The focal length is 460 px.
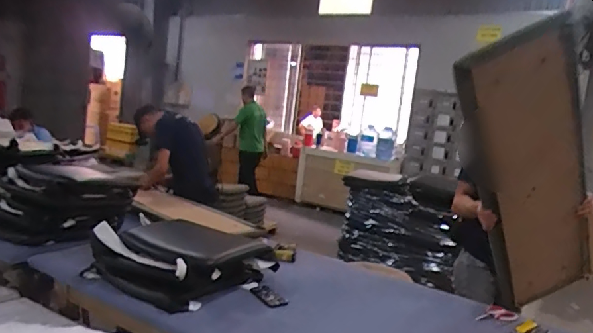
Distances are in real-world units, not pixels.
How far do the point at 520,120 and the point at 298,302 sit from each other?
0.993 metres

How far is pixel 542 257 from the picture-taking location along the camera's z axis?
72.41 inches

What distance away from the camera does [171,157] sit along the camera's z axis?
2.682m

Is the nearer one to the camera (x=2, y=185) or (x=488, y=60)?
(x=488, y=60)

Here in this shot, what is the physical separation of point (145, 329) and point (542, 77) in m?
1.547

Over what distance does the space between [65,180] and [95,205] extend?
171 millimetres

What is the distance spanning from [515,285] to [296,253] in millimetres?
939

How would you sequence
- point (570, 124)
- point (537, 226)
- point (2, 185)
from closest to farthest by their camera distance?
point (570, 124) < point (537, 226) < point (2, 185)

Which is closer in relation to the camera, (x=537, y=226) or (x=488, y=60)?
(x=488, y=60)

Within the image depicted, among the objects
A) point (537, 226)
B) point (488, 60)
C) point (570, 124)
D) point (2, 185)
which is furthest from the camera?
point (2, 185)

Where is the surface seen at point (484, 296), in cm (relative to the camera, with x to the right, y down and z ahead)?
(81.1, 56.0, 198.0)

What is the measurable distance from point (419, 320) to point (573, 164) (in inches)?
31.64

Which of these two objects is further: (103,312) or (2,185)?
(2,185)

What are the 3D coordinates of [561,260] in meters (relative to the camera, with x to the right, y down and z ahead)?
(1.082, 0.384, 1.874)

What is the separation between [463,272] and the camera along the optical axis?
203.4 cm

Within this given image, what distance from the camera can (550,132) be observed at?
1.582 m

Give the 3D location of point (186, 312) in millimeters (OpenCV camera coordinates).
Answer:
(-360, 479, 1507)

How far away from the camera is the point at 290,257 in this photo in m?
2.106

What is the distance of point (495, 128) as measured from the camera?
157.0cm

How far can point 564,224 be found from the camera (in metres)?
1.780

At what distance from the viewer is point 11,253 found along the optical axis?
6.196ft

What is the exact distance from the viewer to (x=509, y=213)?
1.719 m

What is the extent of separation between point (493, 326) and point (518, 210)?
42.9 centimetres
